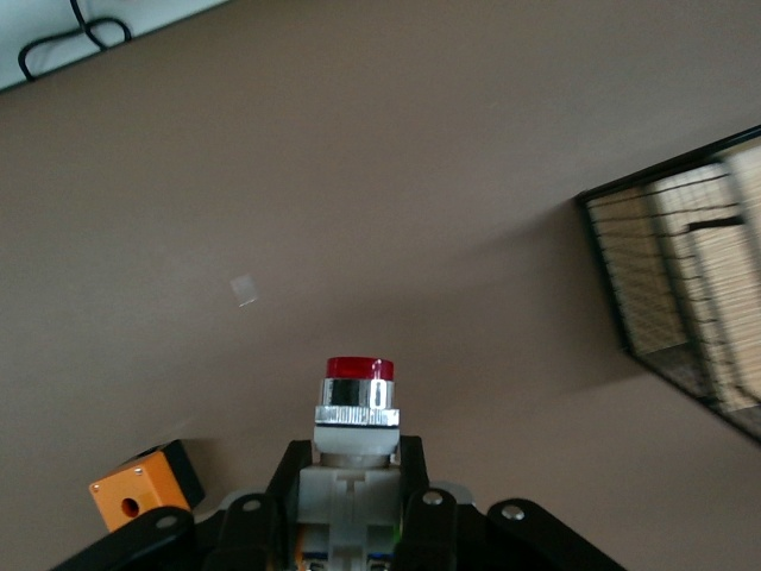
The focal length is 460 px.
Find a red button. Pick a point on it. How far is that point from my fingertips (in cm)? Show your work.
Where the fingertips would meet: at (355, 464), depth ≈ 16.4 cm
Red button: at (341, 368), depth ≈ 16.0 cm
Ahead = object depth − fingertip depth = 16.0 − 16.4 = -0.4 cm
Right of the fingertips ≈ -0.4 cm
Down from the fingertips ≈ -3.5 cm
Total distance = √(ahead² + right² + down²) = √((-0.4)² + (-0.4)² + (-3.5)²) = 3.5 cm
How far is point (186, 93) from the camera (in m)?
0.478
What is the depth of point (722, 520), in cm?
43.9
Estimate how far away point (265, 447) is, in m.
0.511
